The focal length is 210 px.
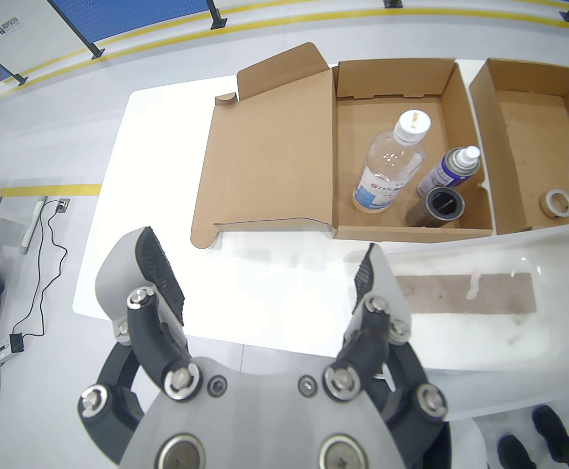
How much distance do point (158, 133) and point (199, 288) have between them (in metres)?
0.40

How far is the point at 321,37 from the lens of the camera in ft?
4.97

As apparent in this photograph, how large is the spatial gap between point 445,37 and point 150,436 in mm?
2278

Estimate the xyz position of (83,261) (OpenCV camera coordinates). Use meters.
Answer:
(-0.428, 0.057, 0.470)

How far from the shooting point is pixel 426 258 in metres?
0.34

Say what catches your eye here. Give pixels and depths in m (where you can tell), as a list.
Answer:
- white cap (413,127): 0.201 m
- short dark hollow cylinder (437,208): 0.300 m
- small silvery ring (554,201)
- white nozzle (470,155): 0.250 m

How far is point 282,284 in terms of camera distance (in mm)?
374

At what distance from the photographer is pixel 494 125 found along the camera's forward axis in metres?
0.32

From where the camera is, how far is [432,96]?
0.40m

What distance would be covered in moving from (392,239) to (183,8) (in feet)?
8.69

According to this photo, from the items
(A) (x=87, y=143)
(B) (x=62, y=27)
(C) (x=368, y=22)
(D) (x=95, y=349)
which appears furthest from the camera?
(B) (x=62, y=27)

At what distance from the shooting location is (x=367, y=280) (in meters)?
0.10

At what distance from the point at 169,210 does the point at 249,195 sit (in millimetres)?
190

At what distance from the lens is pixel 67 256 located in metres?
1.44

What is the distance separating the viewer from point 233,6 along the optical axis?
1.84m

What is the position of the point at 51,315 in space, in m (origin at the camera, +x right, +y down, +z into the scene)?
(-1.474, 0.535, 1.330)

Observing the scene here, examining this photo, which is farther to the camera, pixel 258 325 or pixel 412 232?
pixel 258 325

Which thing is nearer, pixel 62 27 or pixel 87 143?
pixel 87 143
